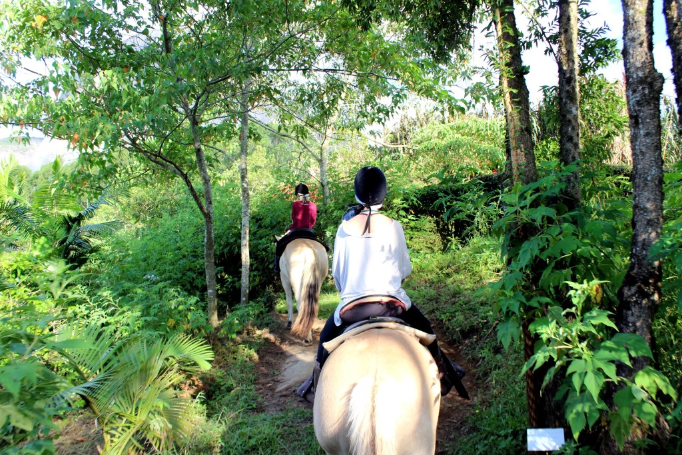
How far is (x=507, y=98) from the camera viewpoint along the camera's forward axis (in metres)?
3.28

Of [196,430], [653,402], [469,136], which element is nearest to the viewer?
[653,402]

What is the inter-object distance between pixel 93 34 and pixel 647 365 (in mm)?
7077

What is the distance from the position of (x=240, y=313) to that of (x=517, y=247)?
16.4 feet

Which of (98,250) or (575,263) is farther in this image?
(98,250)

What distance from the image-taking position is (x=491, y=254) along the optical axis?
7.27m

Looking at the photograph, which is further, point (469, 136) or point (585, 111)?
point (469, 136)

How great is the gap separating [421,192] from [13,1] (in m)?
8.15

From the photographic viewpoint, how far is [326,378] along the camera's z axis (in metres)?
2.57

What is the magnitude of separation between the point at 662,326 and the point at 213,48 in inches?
239

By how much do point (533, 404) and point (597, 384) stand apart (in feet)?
3.52

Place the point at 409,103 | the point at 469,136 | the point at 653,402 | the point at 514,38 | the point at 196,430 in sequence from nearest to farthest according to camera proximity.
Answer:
the point at 653,402 → the point at 514,38 → the point at 196,430 → the point at 469,136 → the point at 409,103

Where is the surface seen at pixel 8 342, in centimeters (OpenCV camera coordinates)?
(-210, 73, 279)

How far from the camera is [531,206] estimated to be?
309cm

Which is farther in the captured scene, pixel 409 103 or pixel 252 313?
pixel 409 103

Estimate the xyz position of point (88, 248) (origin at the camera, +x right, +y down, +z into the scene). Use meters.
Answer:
(-4.47, 0.37, 7.84)

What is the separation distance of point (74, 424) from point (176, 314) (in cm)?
160

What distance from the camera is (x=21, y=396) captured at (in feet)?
8.52

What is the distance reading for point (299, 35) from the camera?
7.89m

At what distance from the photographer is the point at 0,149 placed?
25.1 feet

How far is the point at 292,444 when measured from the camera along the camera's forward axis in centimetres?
423

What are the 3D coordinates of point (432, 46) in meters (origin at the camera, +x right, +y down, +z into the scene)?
(0.90, -1.78, 4.36)

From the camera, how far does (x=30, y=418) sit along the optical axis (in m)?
2.51
